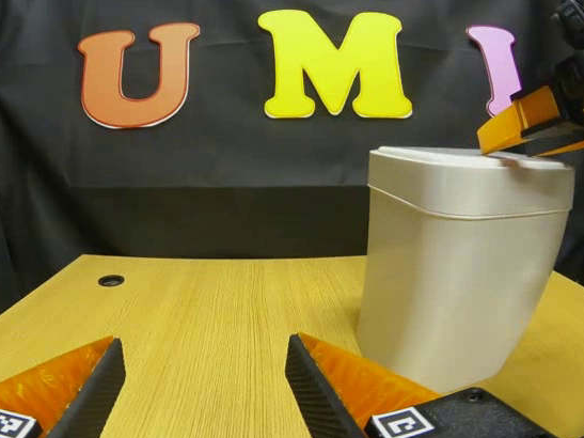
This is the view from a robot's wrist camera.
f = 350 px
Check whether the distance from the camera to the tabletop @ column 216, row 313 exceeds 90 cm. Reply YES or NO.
NO
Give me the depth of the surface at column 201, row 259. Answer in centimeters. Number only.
74.7
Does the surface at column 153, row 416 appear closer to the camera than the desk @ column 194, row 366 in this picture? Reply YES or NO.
YES
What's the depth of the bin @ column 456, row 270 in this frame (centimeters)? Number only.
25.7
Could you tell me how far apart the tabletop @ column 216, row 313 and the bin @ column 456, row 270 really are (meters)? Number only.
0.368
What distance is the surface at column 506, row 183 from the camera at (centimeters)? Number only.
23.3
